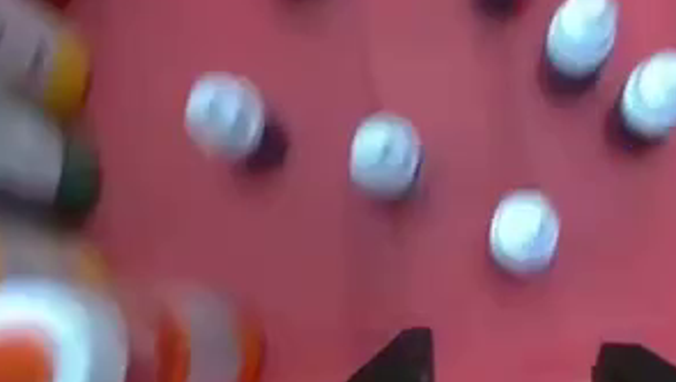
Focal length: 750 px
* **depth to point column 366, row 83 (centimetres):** 24
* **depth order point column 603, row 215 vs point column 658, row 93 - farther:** point column 603, row 215
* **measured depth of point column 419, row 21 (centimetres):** 24
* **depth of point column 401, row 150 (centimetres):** 19
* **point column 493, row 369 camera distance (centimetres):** 21
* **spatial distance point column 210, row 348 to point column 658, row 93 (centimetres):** 13
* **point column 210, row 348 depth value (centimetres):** 19
